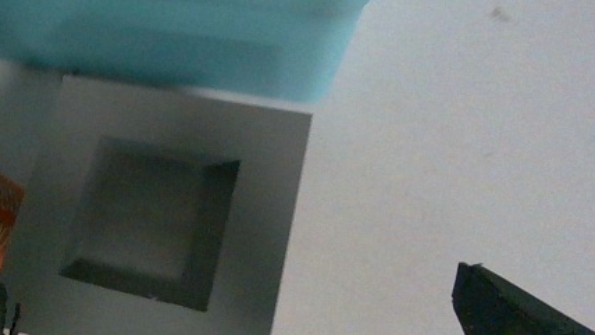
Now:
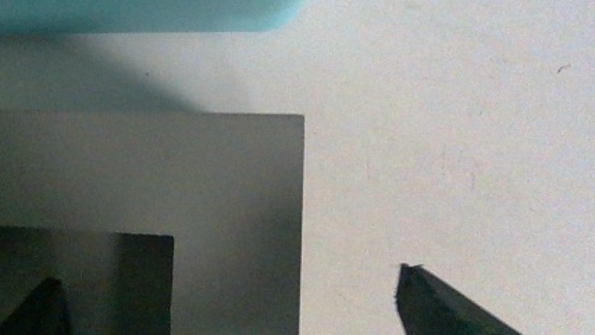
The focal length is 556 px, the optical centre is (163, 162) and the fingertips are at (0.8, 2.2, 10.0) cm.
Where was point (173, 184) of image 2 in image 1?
[245, 137]
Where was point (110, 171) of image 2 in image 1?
[216, 127]
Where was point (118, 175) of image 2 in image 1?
[219, 129]
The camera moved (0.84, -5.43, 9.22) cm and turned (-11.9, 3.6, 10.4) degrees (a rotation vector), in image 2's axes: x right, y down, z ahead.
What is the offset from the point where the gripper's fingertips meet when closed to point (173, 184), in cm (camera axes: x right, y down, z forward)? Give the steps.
In image 1: (245, 137)
Lens distortion: small
With the camera's turn undone = (245, 137) rotated by (11.9, -3.6, -10.4) degrees = (195, 8)
Shift in y = 8 − 184 = -176 px
Pixels from centre = 8 − 162 = -154 px
Depth = (focal length × move down − pixels from centre × move ahead) / shift = (556 × (-5.43) − (-154) × 9.22) / (-176) = (-3019.08 − (-1419.88)) / (-176) = -1599.2 / (-176) = 9.1 cm
Right of the camera = (x − centre x) × depth / focal length = (173 − 163) × 9.1 / 556 = 0.2 cm
Down from the camera = (y − centre y) × depth / focal length = (184 − 162) × 9.1 / 556 = 0.4 cm
From the fingertips = (right, down, depth) − fingertips = (0.2, 0.4, 9.1) − (0.8, 2.2, 10.0) = (-0.6, -1.8, -0.9) cm
Is that point where the fingertips would close? no
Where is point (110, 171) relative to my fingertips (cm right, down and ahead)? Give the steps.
In image 1: (216, 127)
Lens distortion: small
With the camera's turn undone = (216, 127) rotated by (11.9, -3.6, -10.4) degrees = (164, 3)
Shift in y = 3 − 171 = -168 px
Pixels from centre = 3 − 162 = -159 px
Depth = (focal length × move down − pixels from centre × move ahead) / shift = (556 × (-5.43) − (-159) × 9.22) / (-168) = (-3019.08 − (-1465.98)) / (-168) = -1553.1 / (-168) = 9.2 cm
Right of the camera = (x − centre x) × depth / focal length = (110 − 163) × 9.2 / 556 = -0.9 cm
Down from the camera = (y − centre y) × depth / focal length = (171 − 162) × 9.2 / 556 = 0.1 cm
From the fingertips = (right, down, depth) − fingertips = (-0.9, 0.1, 9.2) − (0.8, 2.2, 10.0) = (-1.7, -2.1, -0.8) cm
Is that point where the fingertips would close? no
